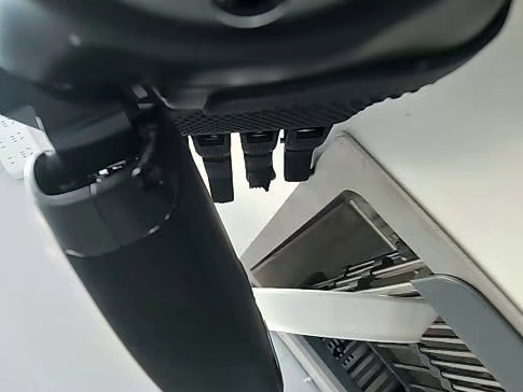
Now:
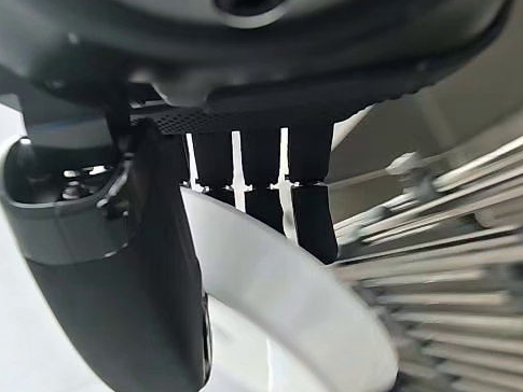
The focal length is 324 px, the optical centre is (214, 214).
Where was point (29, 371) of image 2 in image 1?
out of view
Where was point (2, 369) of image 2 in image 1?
out of view
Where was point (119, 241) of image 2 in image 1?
on the gripper
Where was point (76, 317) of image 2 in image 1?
on the gripper
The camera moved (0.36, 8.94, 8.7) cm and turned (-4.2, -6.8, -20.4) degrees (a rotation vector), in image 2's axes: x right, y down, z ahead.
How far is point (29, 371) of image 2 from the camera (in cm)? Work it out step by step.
Match in image 1: out of view, so can't triangulate
Depth ≈ 45.4 cm
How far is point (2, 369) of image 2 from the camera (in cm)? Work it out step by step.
Match in image 1: out of view, so can't triangulate
Depth ≈ 45.4 cm
